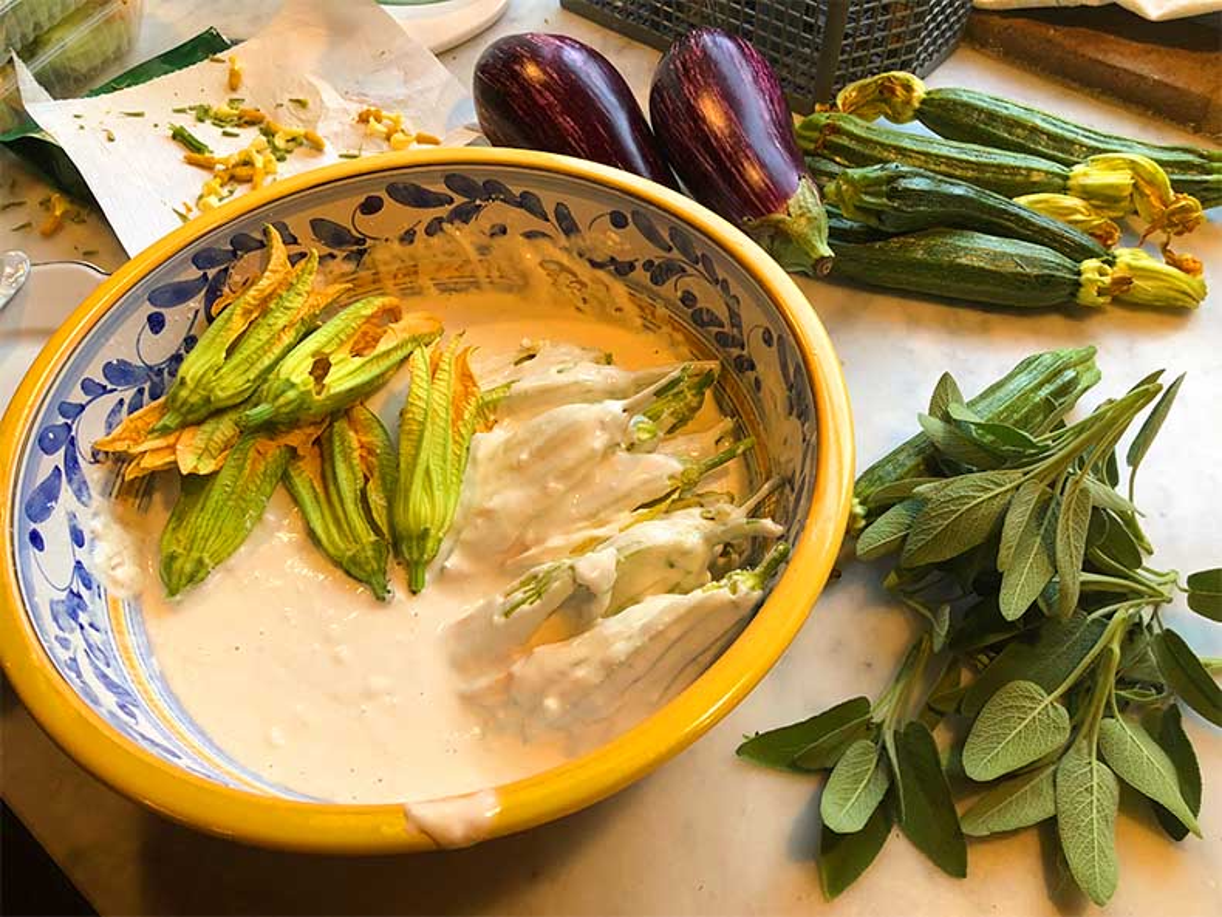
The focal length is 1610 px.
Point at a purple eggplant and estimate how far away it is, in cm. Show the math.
Location: (740, 146)
Edge pixels: (678, 40), (814, 272)
Span in pixels = sqrt((814 - 678)^2 + (272 - 40)^2) = 269 px
Physical span ≈ 12.2 cm
Depth = focal length * physical span / span in pixels = 1610 * 12.2 / 269 = 73.0 cm
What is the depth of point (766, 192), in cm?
71.5
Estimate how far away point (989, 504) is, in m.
0.578
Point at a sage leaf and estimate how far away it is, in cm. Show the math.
Location: (1088, 821)
Edge pixels: (1078, 739), (1099, 905)
Span in pixels = sqrt((1099 - 1078)^2 + (905 - 739)^2) = 167 px
Physical span ≈ 5.7 cm
Depth = focal length * physical span / span in pixels = 1610 * 5.7 / 167 = 55.0 cm
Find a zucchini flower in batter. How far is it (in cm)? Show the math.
Location: (602, 582)
Edge pixels: (450, 650), (766, 492)
Span in pixels = sqrt((766 - 450)^2 + (650 - 492)^2) = 353 px
Physical span ≈ 12.4 cm
Depth = focal length * physical span / span in pixels = 1610 * 12.4 / 353 = 56.6 cm
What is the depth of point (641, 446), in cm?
61.6
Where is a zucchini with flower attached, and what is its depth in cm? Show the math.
Location: (1007, 170)
Edge pixels: (797, 127), (1199, 204)
Span in pixels = sqrt((1199 - 797)^2 + (204 - 127)^2) = 409 px
Physical span ≈ 19.3 cm
Depth = focal length * physical span / span in pixels = 1610 * 19.3 / 409 = 76.0 cm
